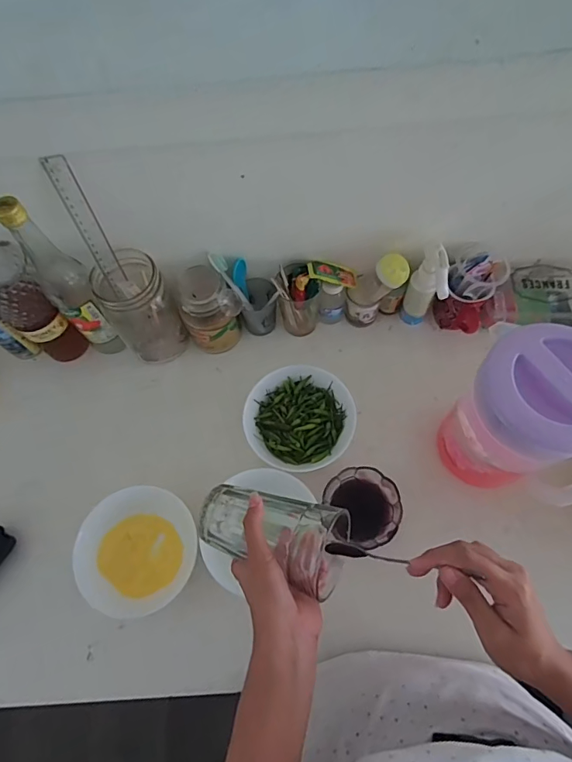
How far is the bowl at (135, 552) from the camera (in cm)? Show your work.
Opposite edges: (134, 486), (134, 619)
Real span ≈ 16.4 cm
Span in pixels = 619 - 486 = 133 px
Focal length ≈ 450 px
Distance = focal length · real span / span in pixels = 450 · 16.4 / 133 = 55.5 cm
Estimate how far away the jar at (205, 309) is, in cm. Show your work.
Opposite edges: (188, 267), (229, 350)
Real span ≈ 13.1 cm
Span in pixels = √((229 - 188)² + (350 - 267)²) = 93 px
Distance = focal length · real span / span in pixels = 450 · 13.1 / 93 = 63.4 cm
